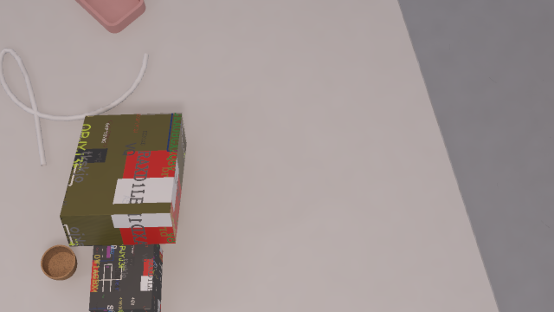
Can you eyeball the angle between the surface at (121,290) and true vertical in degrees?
about 90 deg
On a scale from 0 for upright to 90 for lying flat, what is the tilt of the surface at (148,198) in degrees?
about 67 deg
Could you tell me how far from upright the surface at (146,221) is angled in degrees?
about 23 deg
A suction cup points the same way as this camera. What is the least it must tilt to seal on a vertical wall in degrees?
about 67 deg
